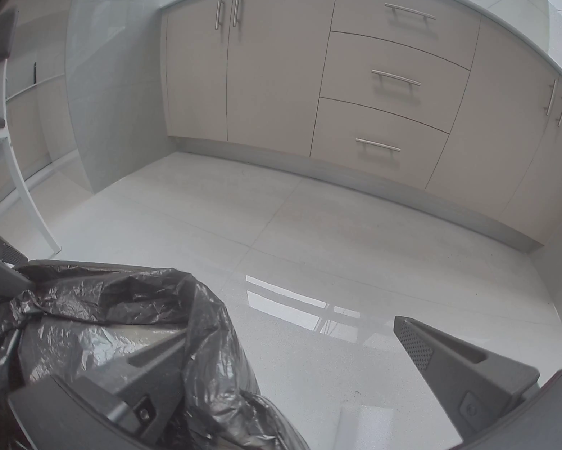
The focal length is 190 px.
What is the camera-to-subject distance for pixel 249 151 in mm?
806

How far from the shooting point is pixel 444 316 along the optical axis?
0.996 ft

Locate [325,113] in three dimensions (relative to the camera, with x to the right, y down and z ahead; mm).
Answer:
(142, -377, 562)

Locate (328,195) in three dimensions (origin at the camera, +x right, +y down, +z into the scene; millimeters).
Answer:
(178, -114, 687)

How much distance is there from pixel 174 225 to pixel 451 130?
0.901 metres

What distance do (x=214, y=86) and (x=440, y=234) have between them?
3.493 ft

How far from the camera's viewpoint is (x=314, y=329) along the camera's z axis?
1.011ft

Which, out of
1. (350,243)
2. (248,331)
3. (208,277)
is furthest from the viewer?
(350,243)

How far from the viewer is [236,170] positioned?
2.634 ft

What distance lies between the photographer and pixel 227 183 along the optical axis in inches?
27.91

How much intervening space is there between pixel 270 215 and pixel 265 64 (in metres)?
0.531

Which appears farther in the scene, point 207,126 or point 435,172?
point 207,126

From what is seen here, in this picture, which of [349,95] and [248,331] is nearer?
[248,331]

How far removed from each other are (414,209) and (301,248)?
55.7 cm

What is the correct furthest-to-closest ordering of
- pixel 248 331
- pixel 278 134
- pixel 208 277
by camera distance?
1. pixel 278 134
2. pixel 208 277
3. pixel 248 331

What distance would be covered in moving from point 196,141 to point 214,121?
0.198m

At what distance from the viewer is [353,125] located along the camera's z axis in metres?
0.546

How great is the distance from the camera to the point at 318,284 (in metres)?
0.387

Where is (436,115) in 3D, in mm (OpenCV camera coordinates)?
(472, -346, 405)

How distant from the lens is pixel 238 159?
0.868 m

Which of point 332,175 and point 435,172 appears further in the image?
point 332,175

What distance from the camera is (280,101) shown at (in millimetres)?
594

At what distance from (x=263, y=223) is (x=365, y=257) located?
29.7 centimetres
